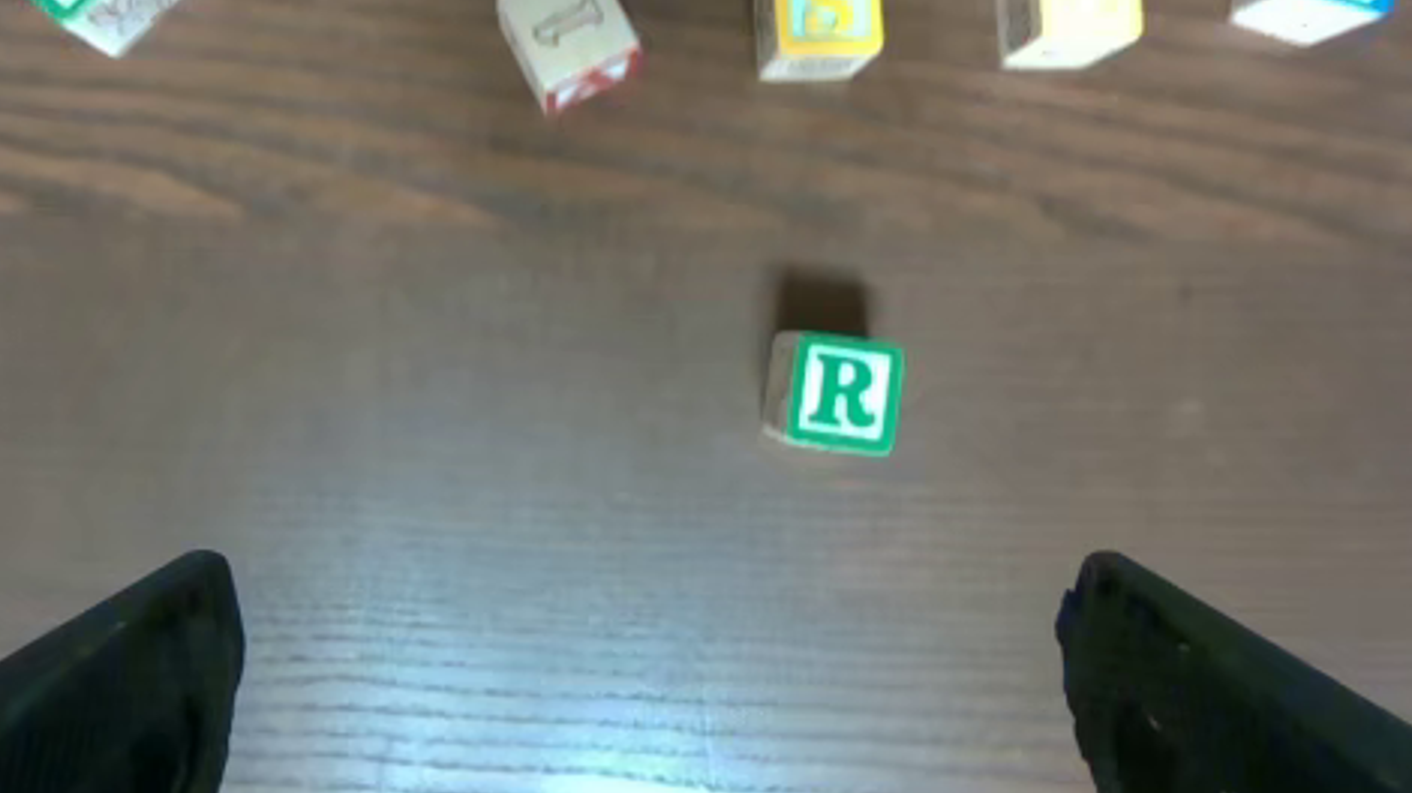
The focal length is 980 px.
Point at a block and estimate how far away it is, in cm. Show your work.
Position in the image: (560, 10)
Edge pixels: (517, 59), (621, 6)
Apparent size = √((621 − 517)² + (59 − 6)²) = 117 px
Actual size ≈ 3.2 cm
Distance from the camera = focal length × actual size / apparent size = 980 × 3.2 / 117 = 26.8 cm
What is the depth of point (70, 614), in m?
0.272
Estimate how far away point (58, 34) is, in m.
0.281
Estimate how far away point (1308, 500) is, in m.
0.303
